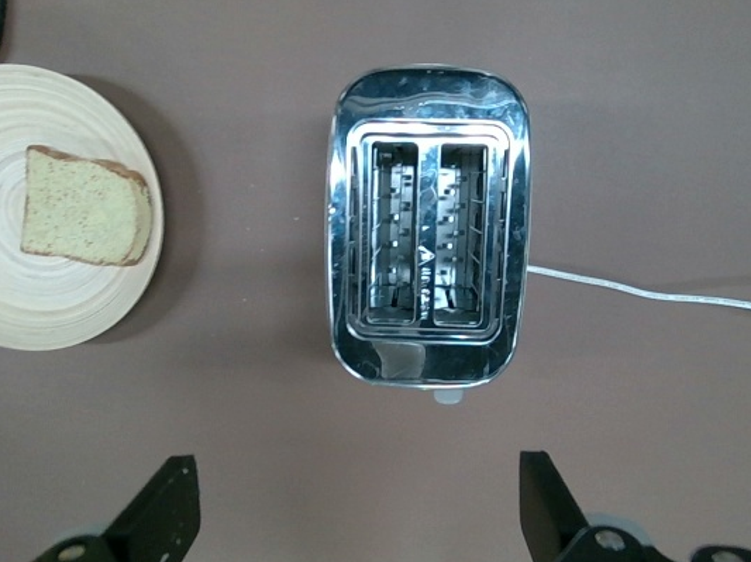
To centre the slice near (86, 204), which direction would be productive to pan, left or right?
left
Would the right arm have the shorter reach to the plate near (14, 297), if arms stood at the photo's left and right edges?
no
